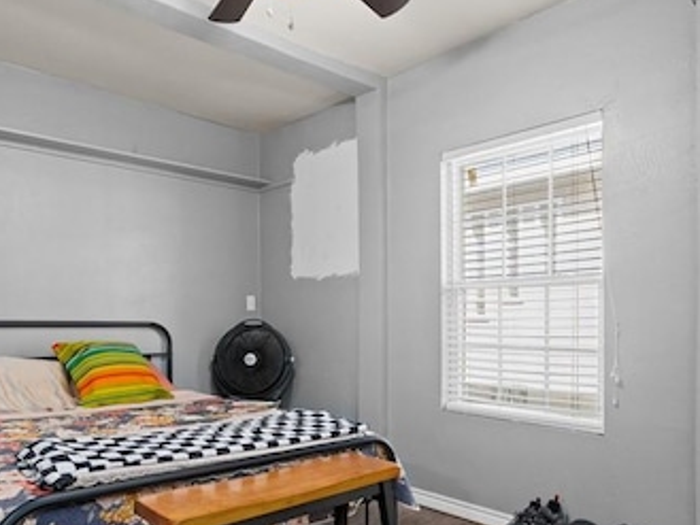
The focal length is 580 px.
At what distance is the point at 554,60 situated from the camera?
2947 mm

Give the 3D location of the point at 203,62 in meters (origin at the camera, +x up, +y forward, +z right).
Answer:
(1.14, 3.46, -0.86)

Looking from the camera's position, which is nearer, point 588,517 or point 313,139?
point 588,517

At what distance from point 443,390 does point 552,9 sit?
1.97 metres

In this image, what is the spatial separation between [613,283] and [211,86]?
2630mm

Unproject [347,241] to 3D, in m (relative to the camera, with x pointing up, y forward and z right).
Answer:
(0.13, 3.90, -0.03)

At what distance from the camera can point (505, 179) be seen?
312cm

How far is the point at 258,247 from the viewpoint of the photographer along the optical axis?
4.59 meters

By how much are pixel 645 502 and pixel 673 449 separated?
26 centimetres

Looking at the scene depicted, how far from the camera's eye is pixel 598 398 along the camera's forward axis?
2678mm

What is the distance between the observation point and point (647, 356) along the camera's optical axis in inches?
99.5

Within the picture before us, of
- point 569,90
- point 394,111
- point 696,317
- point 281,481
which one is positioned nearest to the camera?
point 281,481

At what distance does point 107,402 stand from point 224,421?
2.87 feet

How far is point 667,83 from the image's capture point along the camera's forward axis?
257 cm

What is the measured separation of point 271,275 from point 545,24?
8.07ft

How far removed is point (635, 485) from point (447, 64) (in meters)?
2.33

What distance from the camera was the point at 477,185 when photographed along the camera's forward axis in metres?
3.25

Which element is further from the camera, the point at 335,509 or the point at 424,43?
the point at 424,43

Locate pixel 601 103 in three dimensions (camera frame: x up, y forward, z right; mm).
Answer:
(695, 2775, 1109)

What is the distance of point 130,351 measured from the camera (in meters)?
3.31

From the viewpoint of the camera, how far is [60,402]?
2920mm

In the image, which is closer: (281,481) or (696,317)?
(281,481)

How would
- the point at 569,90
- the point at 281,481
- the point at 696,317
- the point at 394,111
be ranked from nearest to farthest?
the point at 281,481, the point at 696,317, the point at 569,90, the point at 394,111
